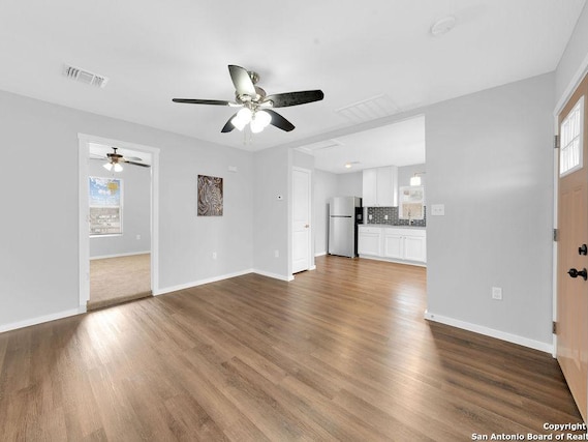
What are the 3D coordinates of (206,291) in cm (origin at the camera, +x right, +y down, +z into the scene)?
(-142, 113, 383)

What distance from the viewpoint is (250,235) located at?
506cm

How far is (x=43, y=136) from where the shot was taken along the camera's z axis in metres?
2.66

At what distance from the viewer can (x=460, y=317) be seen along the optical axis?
2.74 metres

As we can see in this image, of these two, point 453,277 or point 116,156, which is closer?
point 453,277

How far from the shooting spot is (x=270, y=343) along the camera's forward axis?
7.61 ft

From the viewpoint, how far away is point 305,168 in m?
5.25

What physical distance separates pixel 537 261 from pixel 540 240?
0.19 metres

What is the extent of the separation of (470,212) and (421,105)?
1.35 metres

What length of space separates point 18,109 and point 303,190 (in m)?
4.30

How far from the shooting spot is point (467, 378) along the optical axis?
6.20ft

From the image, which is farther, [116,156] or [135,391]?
[116,156]

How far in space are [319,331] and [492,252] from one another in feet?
6.30

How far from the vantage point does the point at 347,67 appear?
2.19 m

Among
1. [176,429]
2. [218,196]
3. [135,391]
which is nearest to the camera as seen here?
[176,429]

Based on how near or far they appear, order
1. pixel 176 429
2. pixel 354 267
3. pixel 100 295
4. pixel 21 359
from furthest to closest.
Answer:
pixel 354 267 → pixel 100 295 → pixel 21 359 → pixel 176 429

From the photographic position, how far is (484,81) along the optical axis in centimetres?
245

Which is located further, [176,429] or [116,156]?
[116,156]

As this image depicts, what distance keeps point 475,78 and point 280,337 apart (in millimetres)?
3107

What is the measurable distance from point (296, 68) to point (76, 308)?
12.1 feet

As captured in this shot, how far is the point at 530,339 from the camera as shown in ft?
7.82

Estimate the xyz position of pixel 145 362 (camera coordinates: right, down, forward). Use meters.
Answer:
(-1.24, 1.17, 1.94)

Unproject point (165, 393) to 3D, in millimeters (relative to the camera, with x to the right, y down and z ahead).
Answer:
(-881, 1180, 1616)
